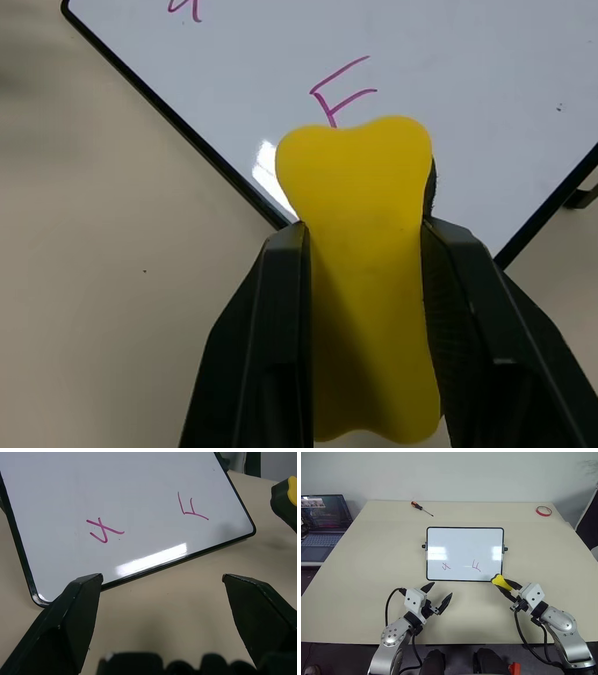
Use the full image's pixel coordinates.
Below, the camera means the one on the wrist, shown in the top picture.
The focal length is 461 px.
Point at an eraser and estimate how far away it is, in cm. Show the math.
Location: (359, 267)
Opposite edges: (350, 129), (385, 437)
Size in the image = sqrt((385 - 350)^2 + (437 - 129)^2) = 310 px
True size ≈ 6.4 cm
Distance = focal length * true size / size in the image = 461 * 6.4 / 310 = 9.5 cm
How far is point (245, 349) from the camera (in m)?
0.063
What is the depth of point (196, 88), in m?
0.225
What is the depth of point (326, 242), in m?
0.095
